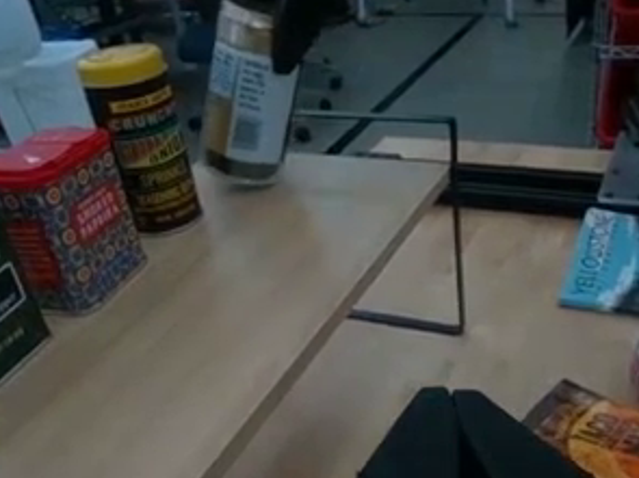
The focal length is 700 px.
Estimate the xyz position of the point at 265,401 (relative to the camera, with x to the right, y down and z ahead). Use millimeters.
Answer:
(-23, 71, 306)

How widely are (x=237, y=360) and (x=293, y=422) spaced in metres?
0.180

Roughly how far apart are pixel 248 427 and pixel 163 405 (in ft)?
0.135

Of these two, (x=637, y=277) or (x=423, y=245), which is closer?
(x=637, y=277)

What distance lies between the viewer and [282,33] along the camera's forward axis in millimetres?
442

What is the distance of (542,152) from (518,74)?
2.931 metres

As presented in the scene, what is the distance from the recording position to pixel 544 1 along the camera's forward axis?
15.744 feet

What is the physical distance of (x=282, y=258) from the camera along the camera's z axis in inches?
16.11

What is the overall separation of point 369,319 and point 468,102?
2.857 m

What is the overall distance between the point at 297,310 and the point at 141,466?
0.115 meters

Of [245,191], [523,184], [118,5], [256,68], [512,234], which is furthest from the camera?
[118,5]

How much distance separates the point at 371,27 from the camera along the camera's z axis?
189.21 inches

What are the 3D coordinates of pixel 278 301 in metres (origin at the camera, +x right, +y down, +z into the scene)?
(-0.021, 0.033, 0.371)

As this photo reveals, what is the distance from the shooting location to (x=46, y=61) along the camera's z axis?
2487mm

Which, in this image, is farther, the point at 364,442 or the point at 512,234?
the point at 512,234

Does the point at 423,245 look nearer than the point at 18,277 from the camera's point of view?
No

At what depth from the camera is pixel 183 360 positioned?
0.338 meters

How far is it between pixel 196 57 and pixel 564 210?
8.555ft

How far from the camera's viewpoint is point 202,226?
1.508 feet

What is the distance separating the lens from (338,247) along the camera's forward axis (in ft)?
1.356

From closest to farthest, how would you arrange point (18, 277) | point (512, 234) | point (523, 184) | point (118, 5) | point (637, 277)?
point (18, 277)
point (637, 277)
point (512, 234)
point (523, 184)
point (118, 5)

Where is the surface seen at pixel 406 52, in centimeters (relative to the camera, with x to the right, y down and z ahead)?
(51.2, -107.0, 413.8)

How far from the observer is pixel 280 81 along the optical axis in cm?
46.1
